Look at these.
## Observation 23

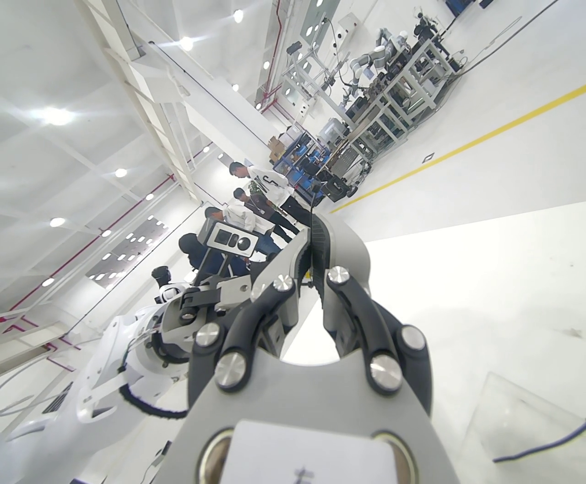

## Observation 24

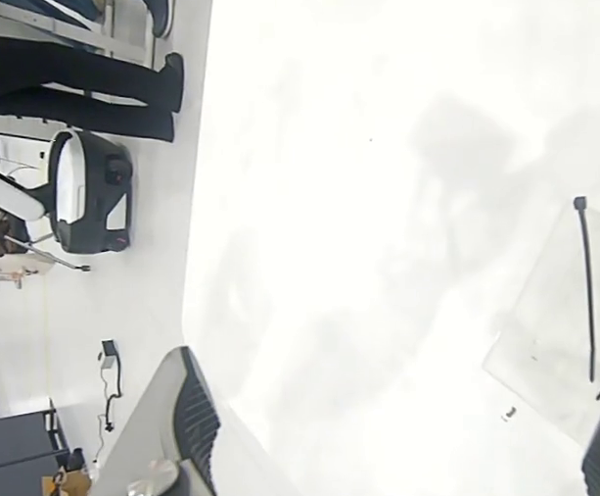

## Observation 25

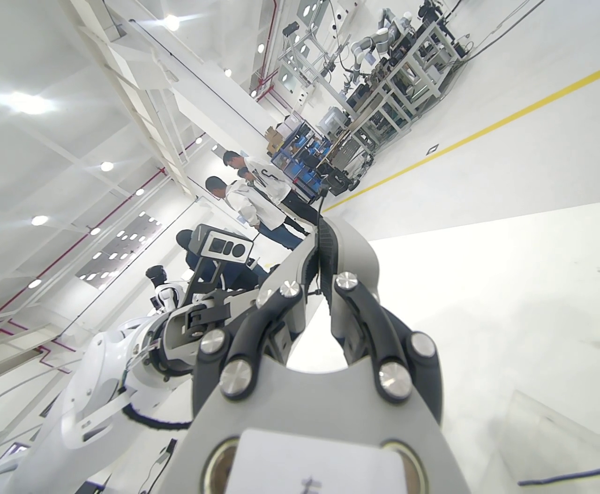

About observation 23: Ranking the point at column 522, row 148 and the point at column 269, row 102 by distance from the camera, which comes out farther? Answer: The farther one is the point at column 269, row 102.
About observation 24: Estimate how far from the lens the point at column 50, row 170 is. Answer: 3.23 m from the camera.
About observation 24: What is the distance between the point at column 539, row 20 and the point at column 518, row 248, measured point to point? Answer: 0.12 m
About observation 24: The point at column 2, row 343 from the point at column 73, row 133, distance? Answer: Somewhere around 3.82 m.
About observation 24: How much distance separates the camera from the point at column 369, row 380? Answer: The depth is 0.33 m.
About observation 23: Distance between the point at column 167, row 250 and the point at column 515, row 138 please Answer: 7.44 m or so.
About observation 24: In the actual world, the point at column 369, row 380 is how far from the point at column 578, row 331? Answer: I'd say 0.17 m.
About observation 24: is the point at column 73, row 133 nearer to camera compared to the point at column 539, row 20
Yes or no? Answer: No
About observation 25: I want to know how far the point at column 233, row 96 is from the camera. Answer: I'd estimate 4.28 m.
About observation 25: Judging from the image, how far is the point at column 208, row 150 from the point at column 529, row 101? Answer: 7.46 m
